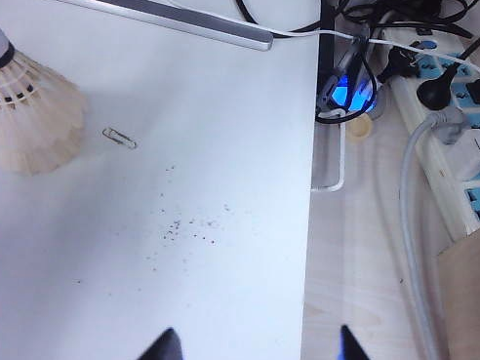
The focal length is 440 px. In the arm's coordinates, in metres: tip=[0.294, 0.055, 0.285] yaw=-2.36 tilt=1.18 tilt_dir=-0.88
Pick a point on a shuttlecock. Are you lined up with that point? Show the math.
Shuttlecock: pixel (35, 104)
Going straight down, the gripper lands: below the picture
Gap right in the picture ≈ -0.134 m
Gap up in the picture ≈ 0.157 m
Picture right, in the arm's axes = (cos(yaw), sin(yaw)) = (cos(-2.36), sin(-2.36)) = (-0.710, -0.704)
Picture up, in the arm's axes = (-sin(yaw), cos(yaw)) = (0.704, -0.710)
Move = gap right · picture right + gap up · picture up = -0.134 · (-0.710, -0.704) + 0.157 · (0.704, -0.710) = (0.206, -0.017) m
Target = tip + move = (0.294, 0.055) + (0.206, -0.017) = (0.500, 0.038) m
Length of the move = √(0.206² + (-0.017)²) = 0.207 m
Lined up (within 0.02 m)? 0.207 ≥ 0.02, so no
